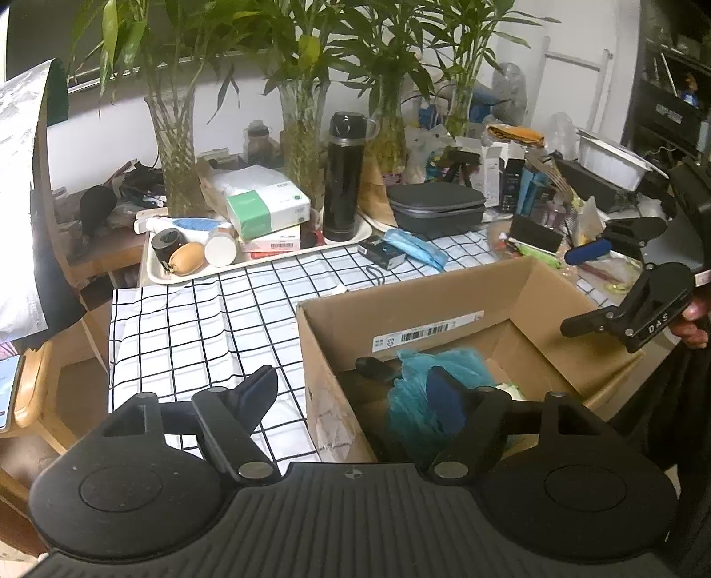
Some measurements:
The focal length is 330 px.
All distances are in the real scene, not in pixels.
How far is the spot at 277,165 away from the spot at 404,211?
482mm
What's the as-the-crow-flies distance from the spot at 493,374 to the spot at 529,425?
341mm
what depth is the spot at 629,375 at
205mm
